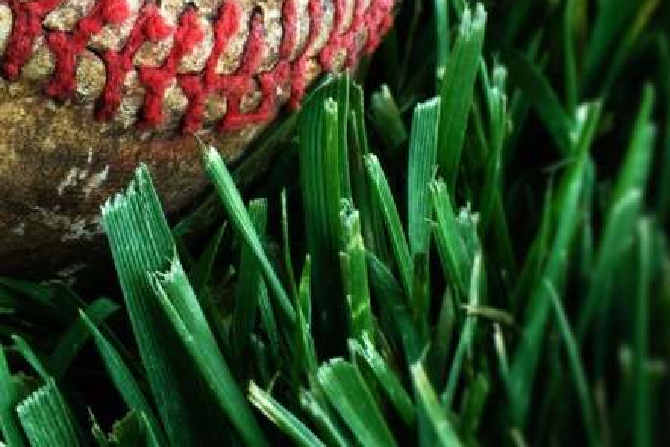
I'm wondering how far the red stitch thread seen at (128, 53) is from the green grass blade seen at (552, 275).
A: 0.046 metres B: 0.078 metres
A
